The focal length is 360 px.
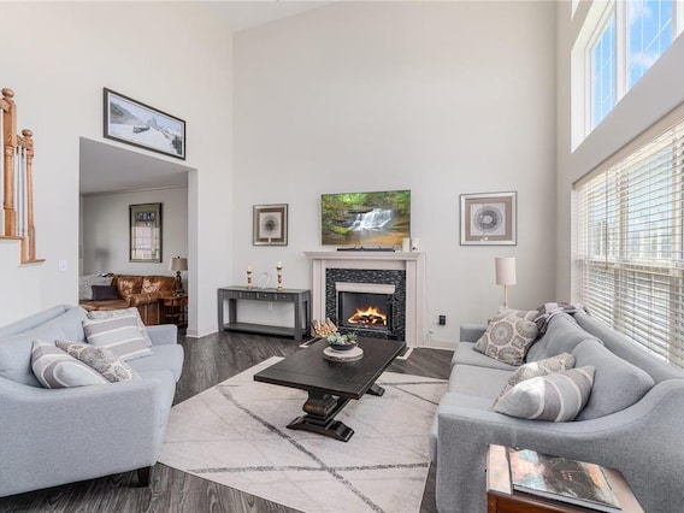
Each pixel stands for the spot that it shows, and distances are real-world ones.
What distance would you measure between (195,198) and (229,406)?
3497 millimetres

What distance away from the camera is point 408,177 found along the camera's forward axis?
5.01 m

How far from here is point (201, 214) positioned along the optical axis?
5495 millimetres

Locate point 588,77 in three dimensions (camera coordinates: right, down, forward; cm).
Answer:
(239, -174, 345)

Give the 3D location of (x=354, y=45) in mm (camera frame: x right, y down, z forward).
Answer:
(188, -3145, 5308)

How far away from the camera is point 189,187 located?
550 cm

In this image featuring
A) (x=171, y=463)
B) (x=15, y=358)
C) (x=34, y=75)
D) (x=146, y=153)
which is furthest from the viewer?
(x=146, y=153)

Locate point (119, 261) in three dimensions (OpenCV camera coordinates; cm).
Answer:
(-471, 12, 759)

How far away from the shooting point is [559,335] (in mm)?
2486

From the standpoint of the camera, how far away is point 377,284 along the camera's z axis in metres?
5.09

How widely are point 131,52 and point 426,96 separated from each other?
3.85 meters

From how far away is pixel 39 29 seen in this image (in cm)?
358

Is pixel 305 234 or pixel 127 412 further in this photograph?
pixel 305 234

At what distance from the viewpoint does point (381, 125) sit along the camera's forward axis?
515cm

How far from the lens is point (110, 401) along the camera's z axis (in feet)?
6.12

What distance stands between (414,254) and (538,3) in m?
3.44

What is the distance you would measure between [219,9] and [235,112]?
4.96ft

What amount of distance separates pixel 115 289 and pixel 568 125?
7.44 meters

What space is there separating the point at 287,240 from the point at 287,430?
3485 mm

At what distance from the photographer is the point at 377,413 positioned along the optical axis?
2873mm

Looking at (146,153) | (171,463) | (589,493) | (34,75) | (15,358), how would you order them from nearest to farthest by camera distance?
1. (589,493)
2. (15,358)
3. (171,463)
4. (34,75)
5. (146,153)

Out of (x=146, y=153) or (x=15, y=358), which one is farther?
(x=146, y=153)
